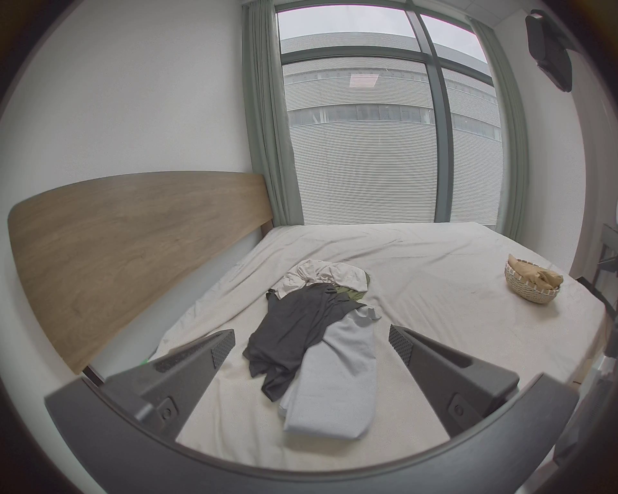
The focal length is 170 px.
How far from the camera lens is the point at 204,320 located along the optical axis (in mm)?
446

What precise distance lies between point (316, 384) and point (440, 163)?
183.5 centimetres

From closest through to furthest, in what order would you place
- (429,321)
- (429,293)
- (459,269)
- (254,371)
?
(254,371) < (429,321) < (429,293) < (459,269)

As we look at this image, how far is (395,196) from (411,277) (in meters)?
1.069

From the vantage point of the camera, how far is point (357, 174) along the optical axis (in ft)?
4.489

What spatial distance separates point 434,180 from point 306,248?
140.5 centimetres

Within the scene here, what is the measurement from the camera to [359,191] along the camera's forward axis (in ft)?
4.645

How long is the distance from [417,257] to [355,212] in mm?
851

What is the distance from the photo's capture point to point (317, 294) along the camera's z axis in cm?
48.9

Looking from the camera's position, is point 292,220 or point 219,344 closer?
point 219,344

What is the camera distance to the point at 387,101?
3.561 feet

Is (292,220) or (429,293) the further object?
(292,220)

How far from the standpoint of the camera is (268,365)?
29.6 centimetres

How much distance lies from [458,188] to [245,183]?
181.5 cm

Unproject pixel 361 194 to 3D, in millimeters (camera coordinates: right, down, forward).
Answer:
(480, -474, 1421)

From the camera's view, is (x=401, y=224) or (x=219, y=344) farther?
(x=401, y=224)

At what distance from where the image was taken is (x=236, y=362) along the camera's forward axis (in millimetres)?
320

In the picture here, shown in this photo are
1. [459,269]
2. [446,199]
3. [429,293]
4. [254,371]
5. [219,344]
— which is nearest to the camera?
[219,344]

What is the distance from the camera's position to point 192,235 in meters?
0.584

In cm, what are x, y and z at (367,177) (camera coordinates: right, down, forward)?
(52.1, -62.1, 136.4)

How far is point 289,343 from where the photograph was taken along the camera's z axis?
1.111 ft

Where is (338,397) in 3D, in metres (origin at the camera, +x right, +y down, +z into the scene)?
(0.054, 0.266, 0.230)

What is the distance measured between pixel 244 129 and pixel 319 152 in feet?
2.186
